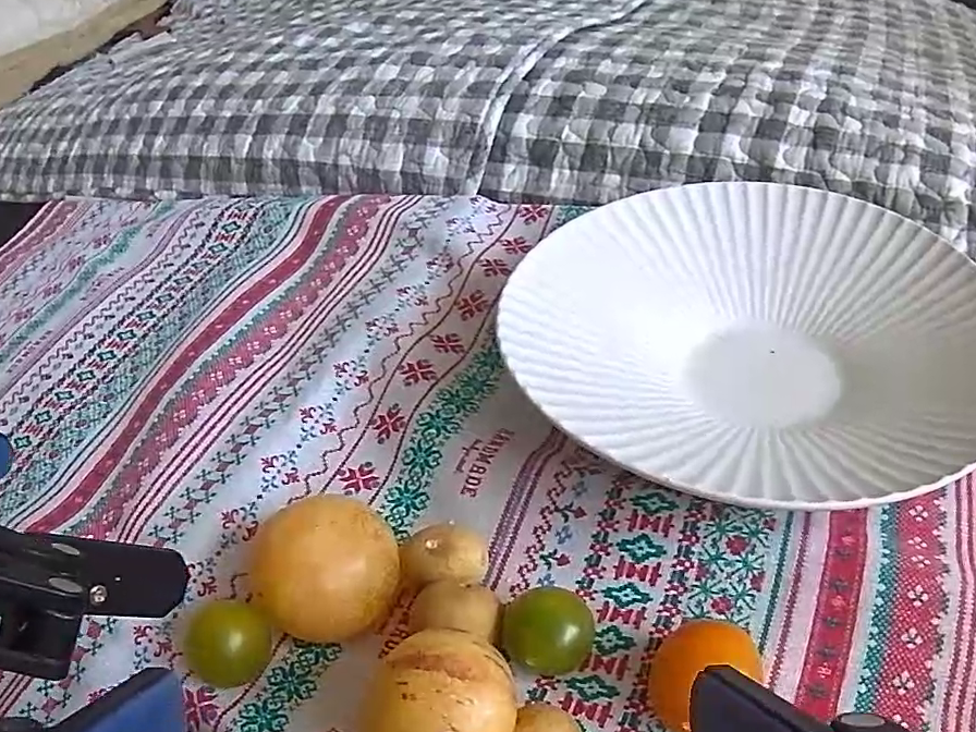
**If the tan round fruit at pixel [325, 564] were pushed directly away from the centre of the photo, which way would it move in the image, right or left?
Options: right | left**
left

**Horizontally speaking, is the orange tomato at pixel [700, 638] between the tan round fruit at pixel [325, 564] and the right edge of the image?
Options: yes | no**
yes

